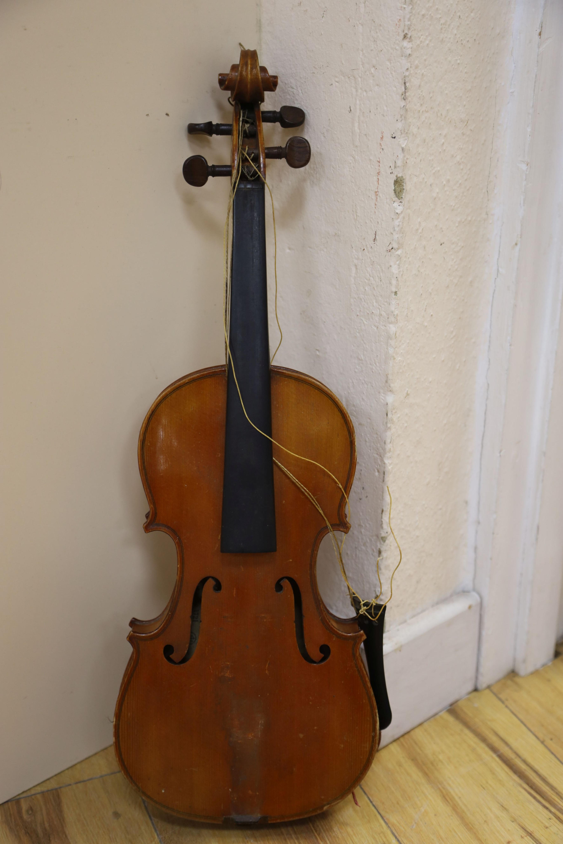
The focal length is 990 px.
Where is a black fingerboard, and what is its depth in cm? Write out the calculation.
Position in the image: (252, 385)
Edges: (249, 182), (249, 552)
Apparent size = 552 − 182 = 370 px
Real size ≈ 27.0 cm
Distance = focal length × real size ÷ apparent size = 990 × 27.0 ÷ 370 = 72.2 cm
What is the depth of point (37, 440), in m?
0.781
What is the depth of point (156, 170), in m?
0.778
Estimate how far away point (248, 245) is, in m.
0.710
